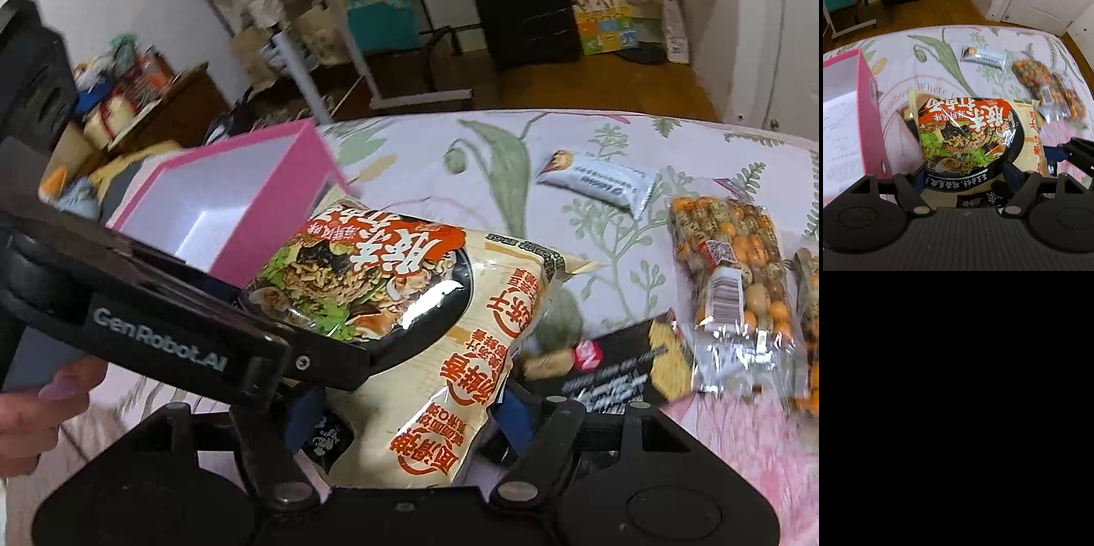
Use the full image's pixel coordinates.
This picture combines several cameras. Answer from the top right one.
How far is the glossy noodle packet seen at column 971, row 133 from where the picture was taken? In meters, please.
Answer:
The glossy noodle packet seen at column 971, row 133 has a depth from the camera of 0.119 m.
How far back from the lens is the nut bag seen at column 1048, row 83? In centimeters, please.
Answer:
From the viewpoint of this photo, the nut bag seen at column 1048, row 83 is 28.5 cm away.
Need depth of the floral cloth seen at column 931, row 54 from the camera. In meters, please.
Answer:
The camera sees the floral cloth seen at column 931, row 54 at a depth of 0.303 m.
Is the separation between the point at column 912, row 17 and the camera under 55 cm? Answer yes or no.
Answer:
No
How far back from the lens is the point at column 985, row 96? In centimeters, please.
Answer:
Relative to the camera, the point at column 985, row 96 sits at a depth of 29.4 cm.
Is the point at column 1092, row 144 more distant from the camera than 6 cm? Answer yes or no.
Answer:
Yes
